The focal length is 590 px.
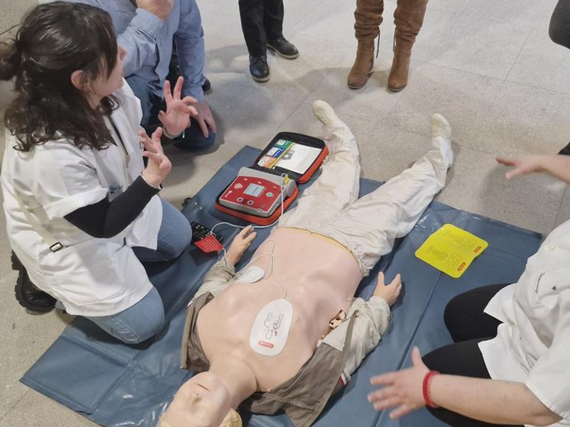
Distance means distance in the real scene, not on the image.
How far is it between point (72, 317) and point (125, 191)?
2.31 ft

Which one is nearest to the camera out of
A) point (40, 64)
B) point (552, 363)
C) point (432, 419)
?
point (552, 363)

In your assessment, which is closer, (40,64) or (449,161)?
(40,64)

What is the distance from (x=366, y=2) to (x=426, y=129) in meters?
0.67

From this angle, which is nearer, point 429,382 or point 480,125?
point 429,382

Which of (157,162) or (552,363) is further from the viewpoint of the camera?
(157,162)

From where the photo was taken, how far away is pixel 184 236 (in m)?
2.16

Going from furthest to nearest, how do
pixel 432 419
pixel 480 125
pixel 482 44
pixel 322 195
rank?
1. pixel 482 44
2. pixel 480 125
3. pixel 322 195
4. pixel 432 419

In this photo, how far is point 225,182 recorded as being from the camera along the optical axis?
2492 mm

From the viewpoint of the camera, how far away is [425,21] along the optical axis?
3.47 m

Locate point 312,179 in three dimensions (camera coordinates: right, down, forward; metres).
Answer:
(0.12, -0.14, 2.47)

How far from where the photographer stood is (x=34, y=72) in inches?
56.1

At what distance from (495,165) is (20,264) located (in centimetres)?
190

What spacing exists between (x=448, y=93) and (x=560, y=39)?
28.1 inches

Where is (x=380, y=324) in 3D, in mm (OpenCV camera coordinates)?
(298, 346, 1831)

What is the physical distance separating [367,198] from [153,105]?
1005mm

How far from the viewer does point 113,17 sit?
2.12m

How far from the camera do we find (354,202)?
2178mm

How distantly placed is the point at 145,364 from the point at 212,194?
2.62ft

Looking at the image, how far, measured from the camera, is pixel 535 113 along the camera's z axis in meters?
2.77

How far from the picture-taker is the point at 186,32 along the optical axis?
2497 millimetres

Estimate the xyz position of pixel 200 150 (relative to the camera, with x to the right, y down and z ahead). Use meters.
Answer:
(-0.38, -0.29, 2.69)

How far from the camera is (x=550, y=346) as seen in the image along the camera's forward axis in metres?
1.21
